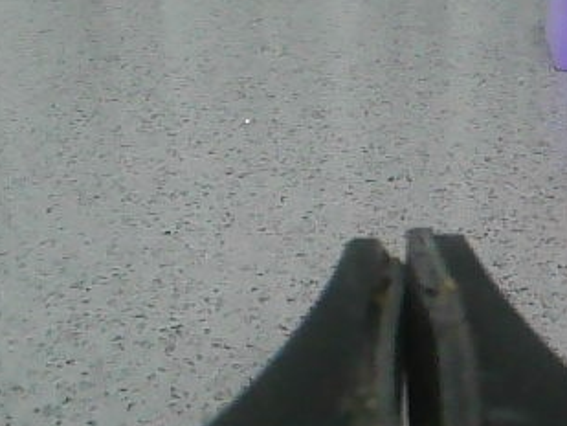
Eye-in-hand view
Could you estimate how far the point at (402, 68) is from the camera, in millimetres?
460 millimetres
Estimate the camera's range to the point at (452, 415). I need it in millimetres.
82 millimetres
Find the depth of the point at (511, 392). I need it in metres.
0.080 metres
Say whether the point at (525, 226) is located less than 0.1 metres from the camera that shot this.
No
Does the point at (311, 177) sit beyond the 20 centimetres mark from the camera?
Yes
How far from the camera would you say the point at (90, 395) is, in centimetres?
25.2 centimetres
